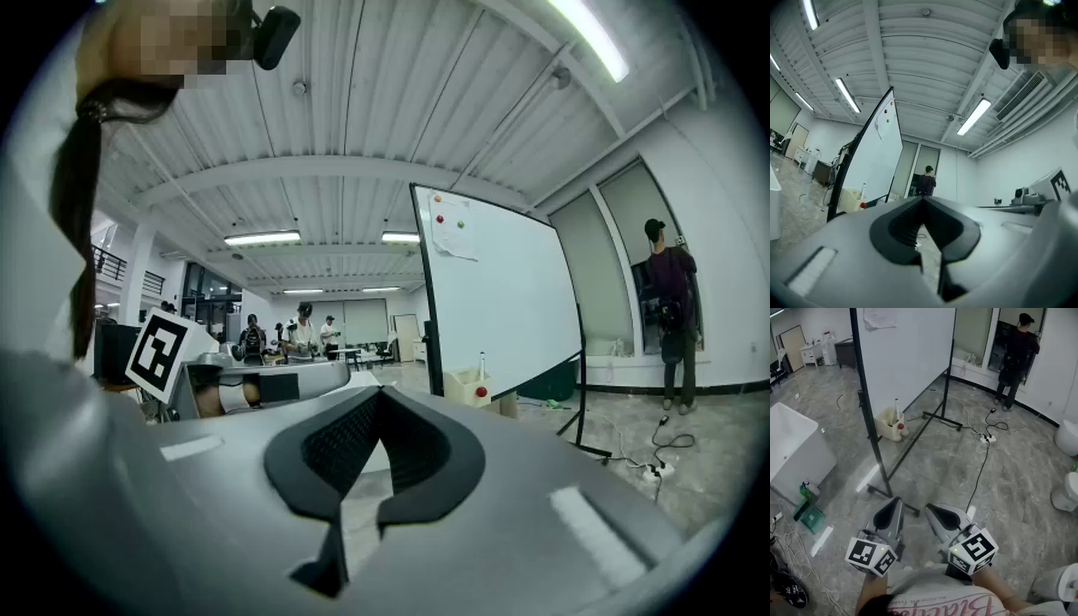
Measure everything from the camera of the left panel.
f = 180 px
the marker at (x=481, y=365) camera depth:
0.51m.
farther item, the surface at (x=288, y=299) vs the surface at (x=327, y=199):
The surface at (x=288, y=299).
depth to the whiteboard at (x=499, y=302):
0.65m.
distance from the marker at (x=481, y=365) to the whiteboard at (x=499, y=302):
0.29m.
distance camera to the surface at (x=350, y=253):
3.35m.
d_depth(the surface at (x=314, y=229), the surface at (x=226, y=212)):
0.84m.
